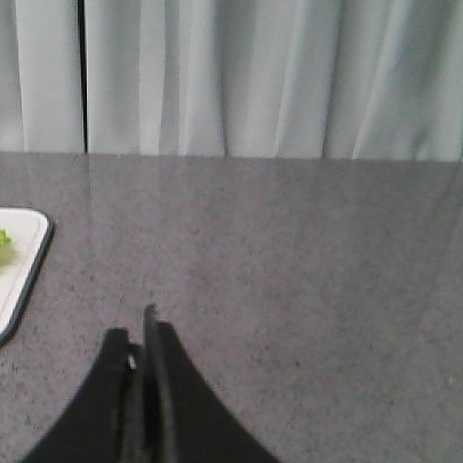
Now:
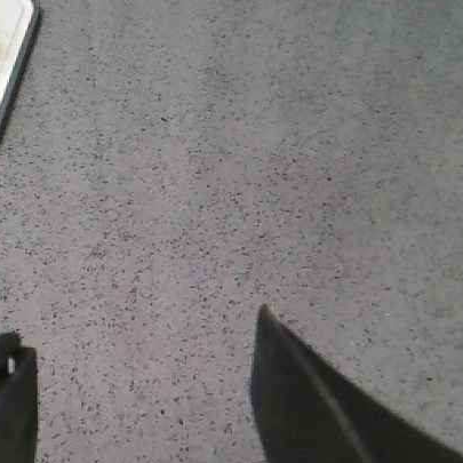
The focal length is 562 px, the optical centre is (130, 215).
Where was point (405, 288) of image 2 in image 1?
[368, 460]
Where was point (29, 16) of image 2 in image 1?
[44, 229]
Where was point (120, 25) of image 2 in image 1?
[119, 237]
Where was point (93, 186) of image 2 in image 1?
hidden
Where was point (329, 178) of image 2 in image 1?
[297, 364]
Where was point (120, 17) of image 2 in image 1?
[119, 230]
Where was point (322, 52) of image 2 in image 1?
[286, 259]
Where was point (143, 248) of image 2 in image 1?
hidden
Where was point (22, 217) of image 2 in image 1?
[31, 396]
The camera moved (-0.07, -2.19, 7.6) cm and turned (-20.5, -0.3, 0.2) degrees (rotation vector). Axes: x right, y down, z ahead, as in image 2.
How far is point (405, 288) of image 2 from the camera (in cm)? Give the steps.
In image 1: (368, 460)
Lens distortion: small
Without the rotation = (368, 460) rotated by (20.5, 0.3, -0.2) degrees = (352, 245)
Shift in x = 352 - 405 = -53 px
Pixels from centre = 352 - 130 = 222 px
Depth = (focal length * move right - pixels from centre * move ahead) / shift = (562 * (-0.07) - 222 * 7.6) / (-53) = (-39.34 - 1687.2) / (-53) = -1726.54 / (-53) = 32.6 cm
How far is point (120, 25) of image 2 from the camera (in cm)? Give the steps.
In image 1: (119, 237)
Lens distortion: small
Without the rotation = (119, 237) rotated by (20.5, 0.3, -0.2) degrees = (121, 30)
Shift in y = 30 - 25 = 5 px, too small to triangulate
Estimated depth: about 51.2 cm
